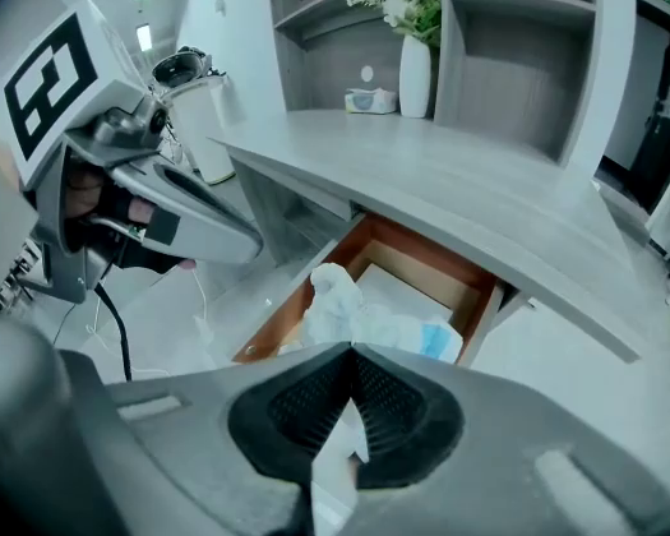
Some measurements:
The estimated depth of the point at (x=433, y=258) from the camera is 22.2 cm.
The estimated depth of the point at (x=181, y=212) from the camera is 8.6 cm.
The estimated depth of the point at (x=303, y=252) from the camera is 108.6 cm.
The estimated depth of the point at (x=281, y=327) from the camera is 22.8 cm.
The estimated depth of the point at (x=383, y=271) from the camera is 24.0 cm.
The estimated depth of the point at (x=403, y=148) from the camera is 20.4 cm.
